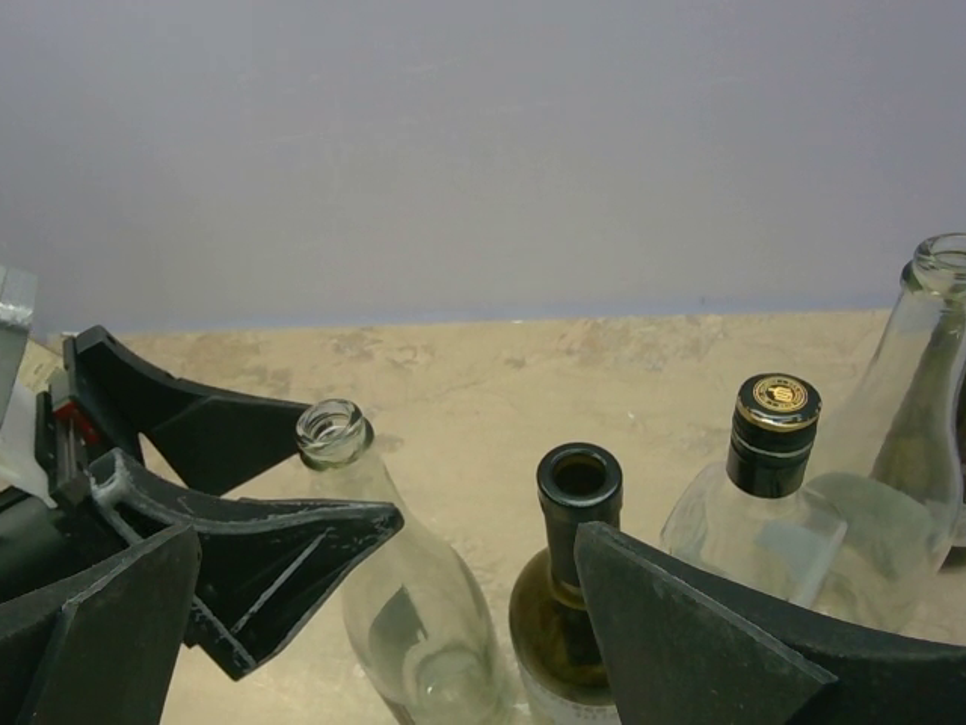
[request] Is the wine bottle at pixel (578, 472) located at the right of the gripper, in this picture? (yes/no)
[reply] yes
[request] Along the gripper's axis, how far is the wine bottle at pixel (578, 472) ahead of the jaws? (in centimetres)
[reply] 6.5 cm
